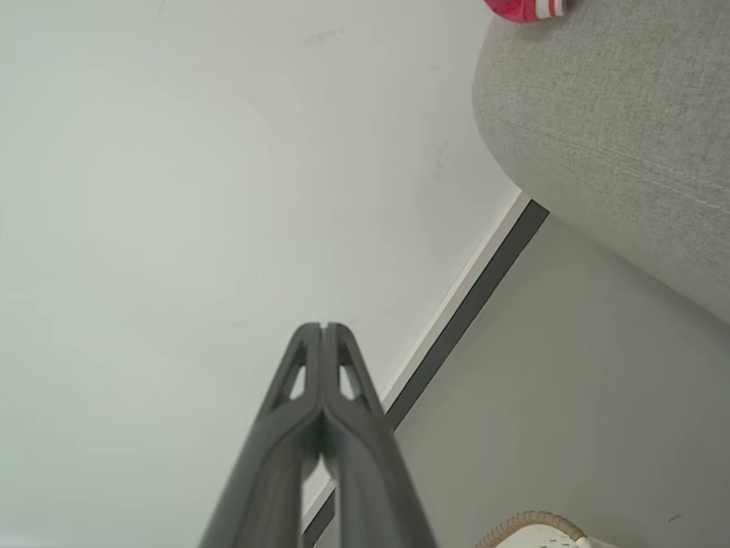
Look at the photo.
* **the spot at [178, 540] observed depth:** 94.6 cm
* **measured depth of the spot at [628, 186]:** 25.8 cm
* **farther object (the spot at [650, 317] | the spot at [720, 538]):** The spot at [650, 317]
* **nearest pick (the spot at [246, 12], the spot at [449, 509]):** The spot at [246, 12]
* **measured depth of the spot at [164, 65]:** 57.5 cm
